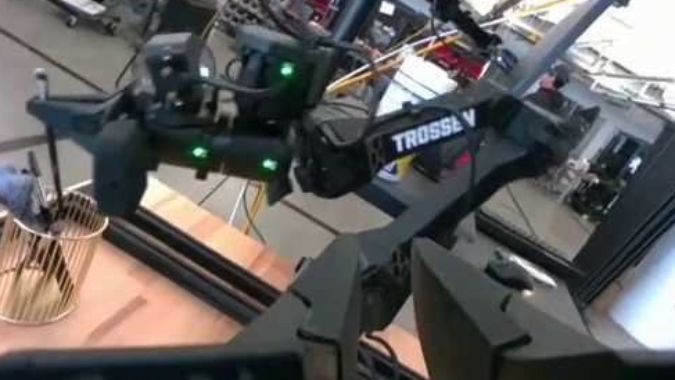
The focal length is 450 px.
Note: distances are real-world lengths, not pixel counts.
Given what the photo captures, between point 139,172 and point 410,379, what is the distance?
0.425m

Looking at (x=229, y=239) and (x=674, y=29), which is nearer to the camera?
(x=229, y=239)

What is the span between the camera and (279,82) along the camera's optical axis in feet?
1.213

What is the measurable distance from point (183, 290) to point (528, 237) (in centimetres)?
89.3

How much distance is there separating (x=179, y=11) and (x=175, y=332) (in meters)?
3.464

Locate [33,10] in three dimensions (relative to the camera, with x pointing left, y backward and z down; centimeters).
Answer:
(230.9, -341.0, -136.6)

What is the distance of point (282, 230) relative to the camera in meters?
2.470

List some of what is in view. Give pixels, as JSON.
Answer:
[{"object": "thin stick", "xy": [53, 156]}, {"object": "small gold-tinted see-through cup", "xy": [38, 264]}]

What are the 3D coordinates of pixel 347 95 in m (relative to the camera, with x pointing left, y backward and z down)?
(-0.021, -0.967, -0.205)

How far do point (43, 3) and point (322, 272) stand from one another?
4569 millimetres

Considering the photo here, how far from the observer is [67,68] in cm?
286.5

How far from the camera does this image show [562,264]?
109.6cm

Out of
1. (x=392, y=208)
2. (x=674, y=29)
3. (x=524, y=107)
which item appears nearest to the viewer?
(x=524, y=107)

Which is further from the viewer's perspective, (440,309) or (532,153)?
(532,153)

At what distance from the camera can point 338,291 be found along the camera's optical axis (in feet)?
0.248

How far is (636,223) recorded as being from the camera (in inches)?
134.13

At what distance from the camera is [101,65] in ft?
10.295

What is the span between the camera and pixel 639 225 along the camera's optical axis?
133.59 inches
